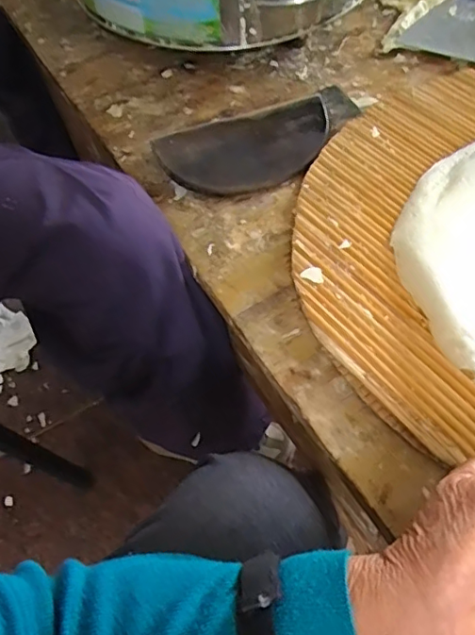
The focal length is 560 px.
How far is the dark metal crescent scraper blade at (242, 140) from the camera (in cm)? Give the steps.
Edge pixels: (161, 168), (359, 110)
Physical size ≈ 19.9 cm
Apparent size = √((359 − 161)² + (168 − 110)²) = 206 px
Distance = focal length × physical size ÷ apparent size = 560 × 19.9 ÷ 206 = 54.1 cm
